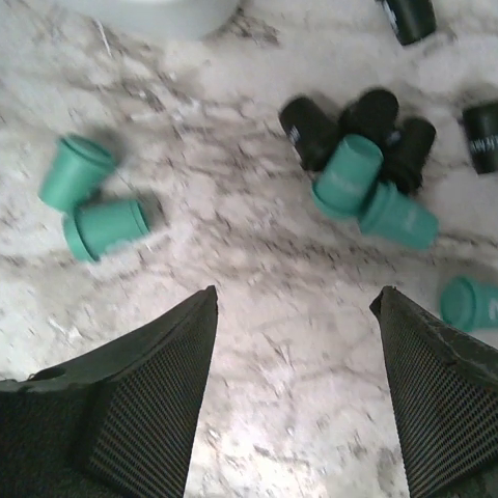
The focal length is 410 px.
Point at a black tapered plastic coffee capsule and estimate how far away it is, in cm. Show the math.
Pixel: (312, 132)
Opposite edges: (295, 97), (327, 161)
Size in the image = sqrt((327 - 295)^2 + (161 - 97)^2) = 72 px
True size: about 4.5 cm
Distance from the camera = focal length * true size / size in the image = 410 * 4.5 / 72 = 25.6 cm
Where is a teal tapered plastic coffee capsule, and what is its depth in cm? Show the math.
Pixel: (81, 165)
Opposite edges: (64, 212), (92, 142)
Size in the image = sqrt((92 - 64)^2 + (212 - 142)^2) = 75 px
True size: about 4.7 cm
Distance from the camera = focal length * true size / size in the image = 410 * 4.7 / 75 = 25.7 cm
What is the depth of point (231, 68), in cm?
27.4
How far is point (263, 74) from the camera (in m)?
0.274
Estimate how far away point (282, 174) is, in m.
0.270
